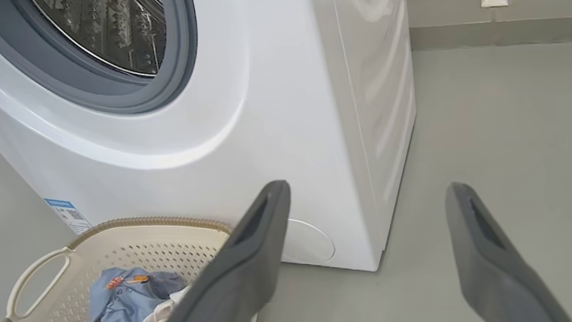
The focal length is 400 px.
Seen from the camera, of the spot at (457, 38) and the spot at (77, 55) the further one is the spot at (457, 38).
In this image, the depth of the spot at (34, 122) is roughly 0.593 meters.
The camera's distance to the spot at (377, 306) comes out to 0.538 meters.
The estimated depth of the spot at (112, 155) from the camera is 0.585 meters.
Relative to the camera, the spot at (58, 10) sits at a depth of 0.577 meters.
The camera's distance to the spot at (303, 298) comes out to 0.585 meters.
